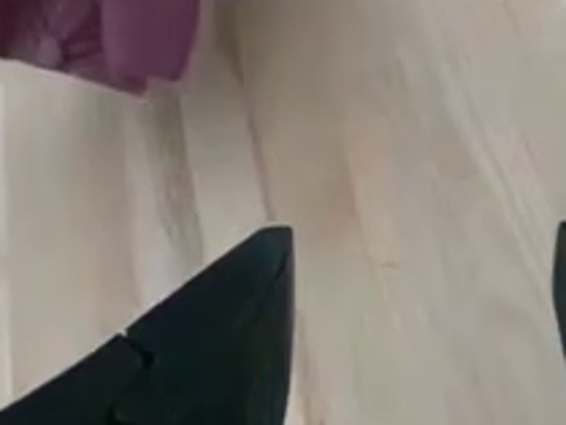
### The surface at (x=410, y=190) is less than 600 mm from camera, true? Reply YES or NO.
YES

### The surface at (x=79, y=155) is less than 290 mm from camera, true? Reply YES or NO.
NO

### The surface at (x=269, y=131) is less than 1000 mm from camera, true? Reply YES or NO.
YES

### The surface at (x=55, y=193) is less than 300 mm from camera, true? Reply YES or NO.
NO

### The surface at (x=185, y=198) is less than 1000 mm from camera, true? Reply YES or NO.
YES

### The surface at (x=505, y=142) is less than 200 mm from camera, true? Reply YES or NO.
NO

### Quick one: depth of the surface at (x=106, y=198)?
565 mm

